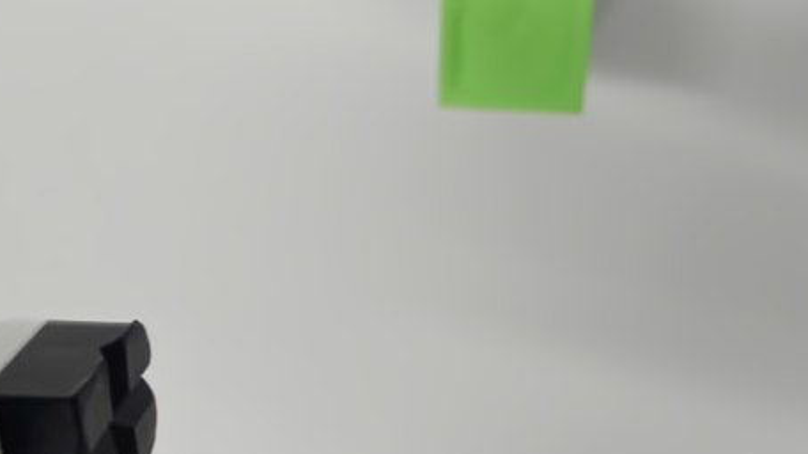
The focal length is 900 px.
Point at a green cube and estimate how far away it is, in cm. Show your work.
Position in the image: (518, 0)
Edges: (441, 23), (590, 29)
Apparent span = √((590 − 441)² + (29 − 23)²) = 149 px
Real span ≈ 5.3 cm
Distance from the camera = focal length × real span ÷ apparent span = 900 × 5.3 ÷ 149 = 32.0 cm
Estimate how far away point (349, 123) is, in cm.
43.8
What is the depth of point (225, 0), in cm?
42.1
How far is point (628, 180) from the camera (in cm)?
44.6
